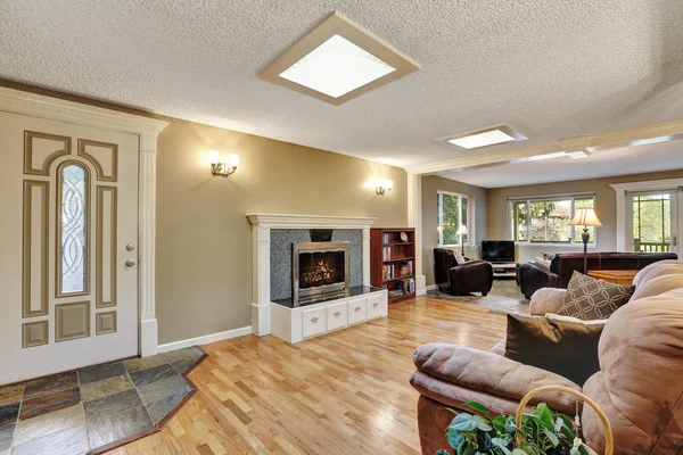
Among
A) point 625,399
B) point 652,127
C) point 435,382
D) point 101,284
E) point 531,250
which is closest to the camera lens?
point 625,399

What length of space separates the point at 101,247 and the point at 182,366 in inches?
49.7

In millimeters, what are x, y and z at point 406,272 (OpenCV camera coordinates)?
(1139, 783, 5652)

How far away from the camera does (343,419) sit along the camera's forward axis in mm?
2021

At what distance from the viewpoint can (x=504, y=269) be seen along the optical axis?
7820 millimetres

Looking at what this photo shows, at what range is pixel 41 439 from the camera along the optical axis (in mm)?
1840

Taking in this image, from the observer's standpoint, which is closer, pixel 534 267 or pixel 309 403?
pixel 309 403

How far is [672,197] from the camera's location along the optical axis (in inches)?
252

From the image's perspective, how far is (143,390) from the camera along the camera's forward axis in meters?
2.38

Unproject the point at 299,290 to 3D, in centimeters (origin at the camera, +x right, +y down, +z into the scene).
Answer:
(-50, 76, 390)

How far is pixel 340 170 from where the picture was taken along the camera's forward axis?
4.75 meters

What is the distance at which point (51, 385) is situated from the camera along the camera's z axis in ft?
8.06

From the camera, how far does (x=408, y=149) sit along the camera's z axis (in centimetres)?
450

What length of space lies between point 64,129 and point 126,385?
2131 mm

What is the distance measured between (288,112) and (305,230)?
155cm

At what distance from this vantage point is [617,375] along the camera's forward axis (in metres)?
0.89

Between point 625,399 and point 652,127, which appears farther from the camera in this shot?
point 652,127

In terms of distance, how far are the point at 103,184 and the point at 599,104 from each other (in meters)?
4.43

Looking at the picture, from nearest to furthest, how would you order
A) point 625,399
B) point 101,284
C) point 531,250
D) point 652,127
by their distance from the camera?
point 625,399, point 101,284, point 652,127, point 531,250

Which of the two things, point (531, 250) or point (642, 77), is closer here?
point (642, 77)

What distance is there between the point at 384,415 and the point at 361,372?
628 millimetres

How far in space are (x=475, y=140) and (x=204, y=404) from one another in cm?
390

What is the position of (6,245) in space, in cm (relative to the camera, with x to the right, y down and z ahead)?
(-254, 13, 246)
